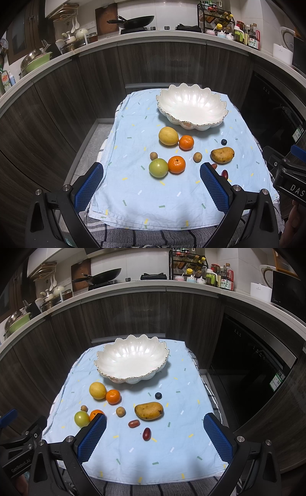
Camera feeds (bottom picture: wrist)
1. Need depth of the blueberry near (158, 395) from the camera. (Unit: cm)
35.1 cm
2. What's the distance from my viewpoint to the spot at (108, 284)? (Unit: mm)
645 mm
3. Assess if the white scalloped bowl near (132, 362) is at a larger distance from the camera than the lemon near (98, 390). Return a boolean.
true
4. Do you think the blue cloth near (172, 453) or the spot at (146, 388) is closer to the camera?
the blue cloth near (172, 453)
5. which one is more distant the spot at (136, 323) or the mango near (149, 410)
the spot at (136, 323)
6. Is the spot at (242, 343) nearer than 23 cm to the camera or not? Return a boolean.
false
